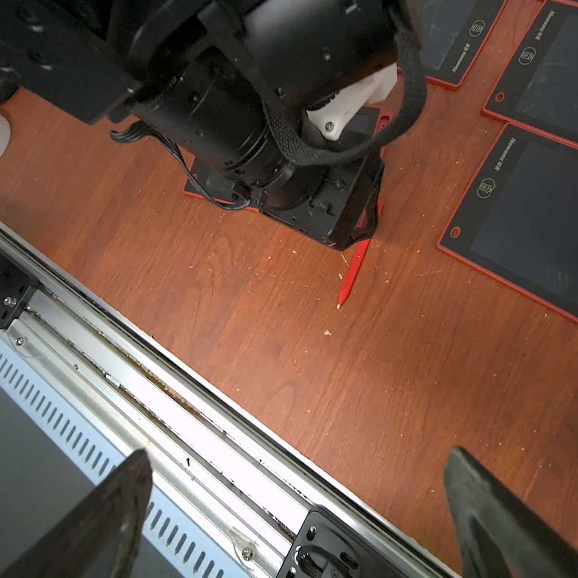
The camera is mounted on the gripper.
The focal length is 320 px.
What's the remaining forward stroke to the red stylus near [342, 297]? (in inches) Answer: 8.6 in.
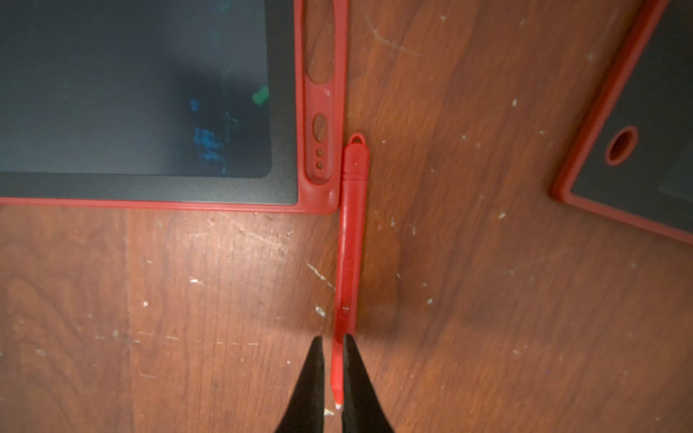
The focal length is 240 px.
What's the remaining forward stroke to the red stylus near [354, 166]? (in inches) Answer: 0.7 in.
